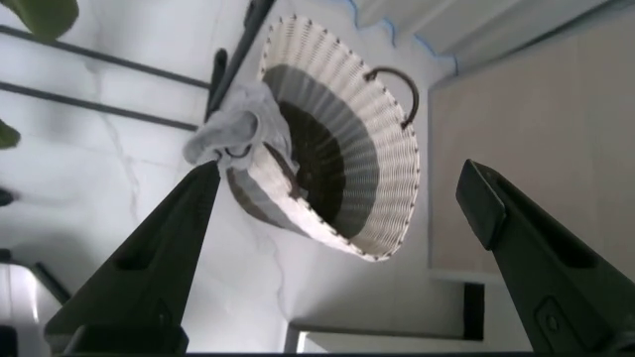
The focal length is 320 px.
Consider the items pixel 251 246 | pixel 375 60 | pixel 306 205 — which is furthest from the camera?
pixel 375 60

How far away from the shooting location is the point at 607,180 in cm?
85.9

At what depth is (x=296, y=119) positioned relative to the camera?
0.963 meters

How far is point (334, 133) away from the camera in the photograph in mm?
930

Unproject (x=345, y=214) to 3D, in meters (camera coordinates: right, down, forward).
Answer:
(0.084, 0.102, 0.890)

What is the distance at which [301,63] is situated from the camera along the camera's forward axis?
770 mm

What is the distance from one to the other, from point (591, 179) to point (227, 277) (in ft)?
3.484

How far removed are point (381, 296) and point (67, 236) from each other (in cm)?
96.0

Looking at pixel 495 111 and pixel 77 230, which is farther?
pixel 495 111

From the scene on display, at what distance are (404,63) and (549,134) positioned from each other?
62.9cm

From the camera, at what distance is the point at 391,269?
118.7 cm

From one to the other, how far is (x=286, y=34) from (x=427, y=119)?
3.011ft

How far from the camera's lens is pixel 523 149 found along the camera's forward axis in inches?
41.69

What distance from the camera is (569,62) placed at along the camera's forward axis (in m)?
0.993

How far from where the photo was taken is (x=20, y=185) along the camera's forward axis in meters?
0.755

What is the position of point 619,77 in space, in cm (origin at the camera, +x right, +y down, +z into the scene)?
(84.4, -27.6, 88.4)

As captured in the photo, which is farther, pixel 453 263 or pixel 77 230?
pixel 453 263

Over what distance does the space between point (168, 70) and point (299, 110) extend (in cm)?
39.8

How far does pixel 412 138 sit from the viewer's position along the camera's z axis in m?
0.710

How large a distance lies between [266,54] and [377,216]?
0.438 metres

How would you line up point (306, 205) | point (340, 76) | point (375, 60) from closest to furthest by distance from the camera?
1. point (306, 205)
2. point (340, 76)
3. point (375, 60)

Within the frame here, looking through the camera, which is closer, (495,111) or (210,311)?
(210,311)

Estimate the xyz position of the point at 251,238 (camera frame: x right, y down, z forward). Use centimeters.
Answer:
(-19.3, 18.5, 97.8)
